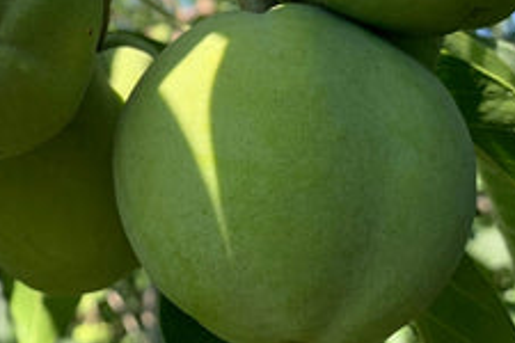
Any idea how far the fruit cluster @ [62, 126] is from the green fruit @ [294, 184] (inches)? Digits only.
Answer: 2.8
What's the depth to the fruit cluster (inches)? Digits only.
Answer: 17.9
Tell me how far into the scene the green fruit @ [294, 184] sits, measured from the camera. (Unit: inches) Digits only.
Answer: 15.9
